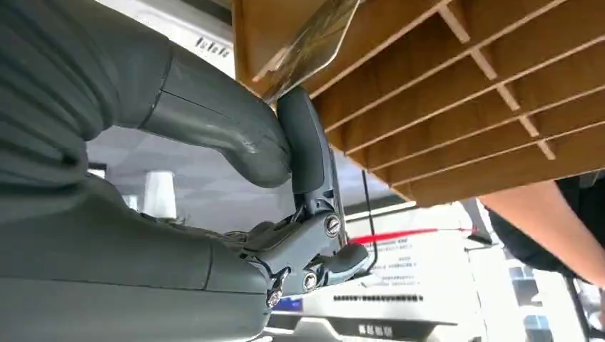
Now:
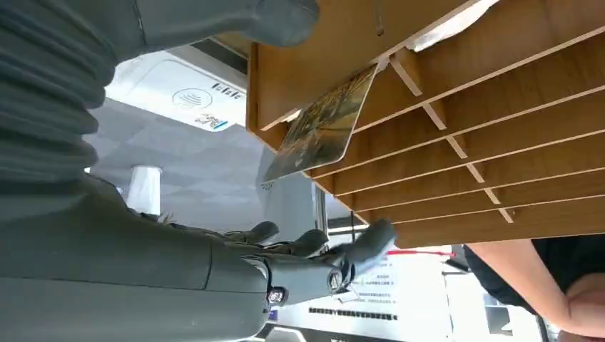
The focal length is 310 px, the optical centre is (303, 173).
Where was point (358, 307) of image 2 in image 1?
[383, 291]
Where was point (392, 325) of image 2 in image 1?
[418, 306]
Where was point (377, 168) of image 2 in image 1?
[389, 112]
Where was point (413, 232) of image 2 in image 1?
[435, 188]
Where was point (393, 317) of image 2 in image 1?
[419, 298]
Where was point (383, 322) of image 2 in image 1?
[409, 304]
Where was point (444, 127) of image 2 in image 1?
[467, 37]
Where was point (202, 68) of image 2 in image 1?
[180, 18]
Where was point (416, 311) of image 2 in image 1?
[442, 290]
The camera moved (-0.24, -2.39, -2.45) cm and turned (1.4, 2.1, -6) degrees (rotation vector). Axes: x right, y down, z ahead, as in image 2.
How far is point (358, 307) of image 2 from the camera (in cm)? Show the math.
Same point in image 1: (383, 291)
Lens distortion: small
With the camera's turn undone = (383, 291) rotated by (-1.4, -2.1, 6) degrees = (359, 306)
Shift in x = 359 - 358 = 1 px, too small to triangulate
Estimated depth ≈ 469.0 cm
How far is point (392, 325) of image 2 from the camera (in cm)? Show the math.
Same point in image 1: (418, 306)
Lens distortion: small
With the camera's turn undone = (418, 306) rotated by (-1.4, -2.1, 6) degrees = (392, 324)
Shift in y = 324 - 325 = -1 px, too small to triangulate
Estimated depth ≈ 449.1 cm
